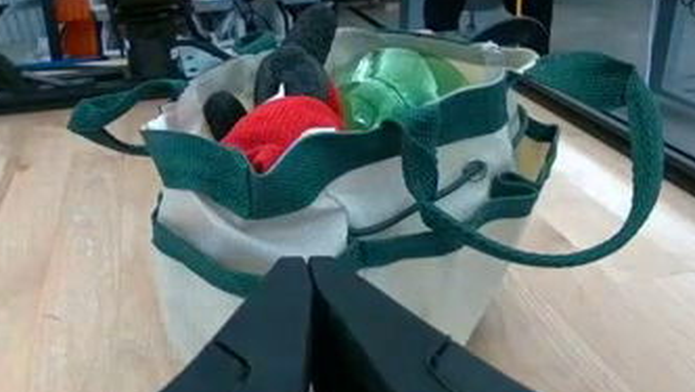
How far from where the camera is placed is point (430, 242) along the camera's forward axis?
0.26 meters

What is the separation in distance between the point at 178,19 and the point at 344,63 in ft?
1.39

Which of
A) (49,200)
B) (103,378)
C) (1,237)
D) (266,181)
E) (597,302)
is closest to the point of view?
(266,181)

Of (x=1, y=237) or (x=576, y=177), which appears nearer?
(x=1, y=237)

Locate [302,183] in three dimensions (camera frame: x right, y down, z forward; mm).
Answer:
(-16, -4, 227)

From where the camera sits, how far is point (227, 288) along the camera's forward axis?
0.779ft

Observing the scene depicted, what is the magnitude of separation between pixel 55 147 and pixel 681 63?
3426 mm

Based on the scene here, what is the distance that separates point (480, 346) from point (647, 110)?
0.460 feet

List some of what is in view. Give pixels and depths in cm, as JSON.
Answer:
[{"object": "red-and-black glove", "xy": [283, 120], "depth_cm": 26.0}, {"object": "bag", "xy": [260, 233], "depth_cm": 23.2}]

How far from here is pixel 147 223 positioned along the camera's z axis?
46.5 centimetres

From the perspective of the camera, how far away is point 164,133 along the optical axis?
223 millimetres

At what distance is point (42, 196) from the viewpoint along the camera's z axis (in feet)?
1.64

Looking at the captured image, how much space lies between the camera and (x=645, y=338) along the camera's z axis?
0.36m

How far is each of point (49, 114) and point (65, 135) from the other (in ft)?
0.23

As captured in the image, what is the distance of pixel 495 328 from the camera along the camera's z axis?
370 mm

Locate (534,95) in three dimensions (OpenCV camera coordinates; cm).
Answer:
(17.7, -9.8, 68.8)

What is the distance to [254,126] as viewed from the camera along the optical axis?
10.25 inches

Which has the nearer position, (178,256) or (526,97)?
(178,256)
